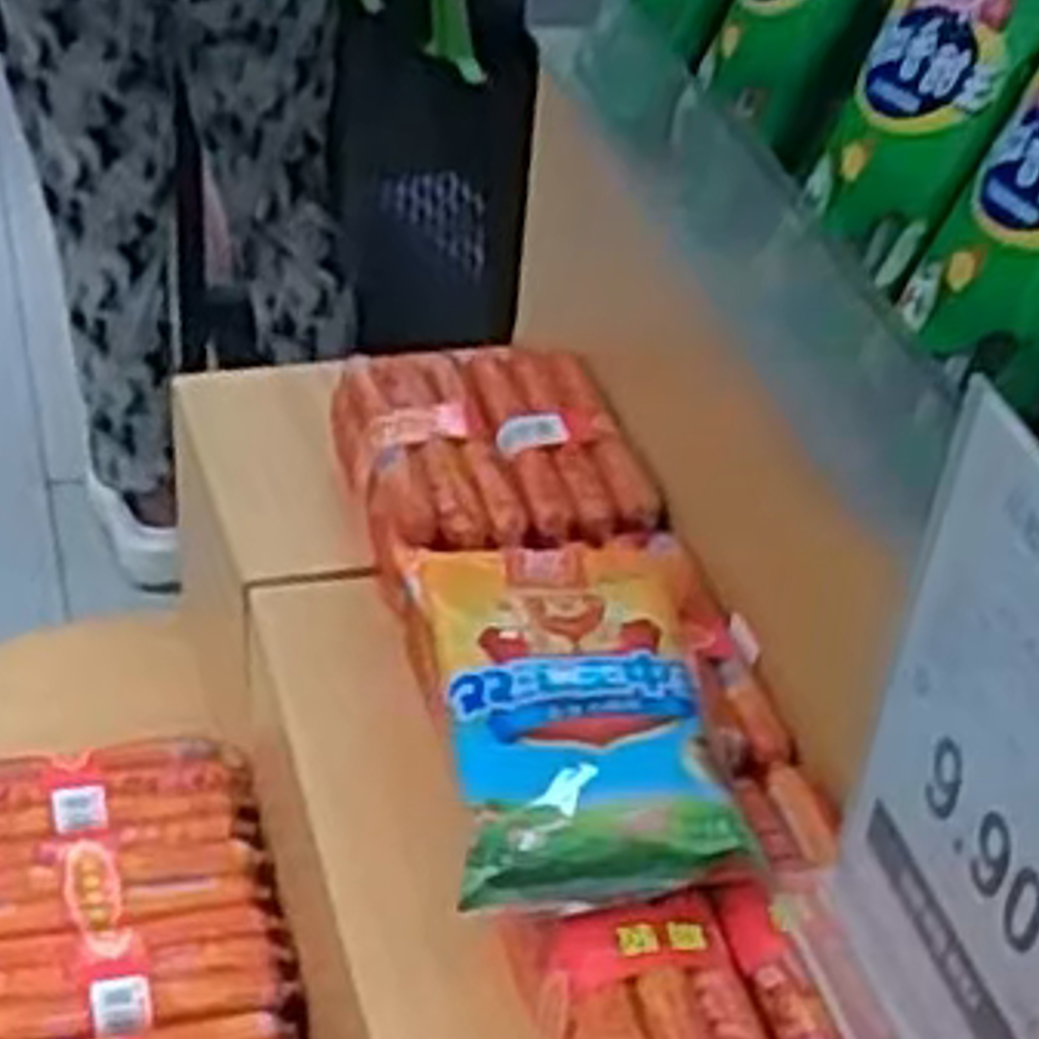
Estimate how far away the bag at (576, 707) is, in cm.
76.4
